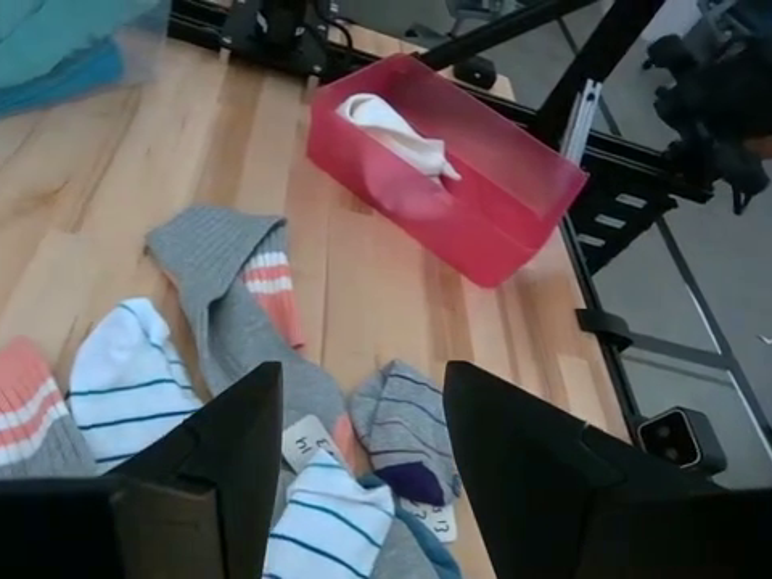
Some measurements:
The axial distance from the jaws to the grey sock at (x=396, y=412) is 21 cm.
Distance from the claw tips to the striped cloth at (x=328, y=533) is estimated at 20 cm.
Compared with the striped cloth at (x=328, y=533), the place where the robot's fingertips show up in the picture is higher.
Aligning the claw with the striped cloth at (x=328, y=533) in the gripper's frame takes 1 cm to the left and 16 cm down.
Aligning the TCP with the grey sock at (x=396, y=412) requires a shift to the right.
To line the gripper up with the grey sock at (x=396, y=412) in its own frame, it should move 4 cm to the right and 14 cm down.
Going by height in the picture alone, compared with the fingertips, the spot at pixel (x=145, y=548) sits lower.
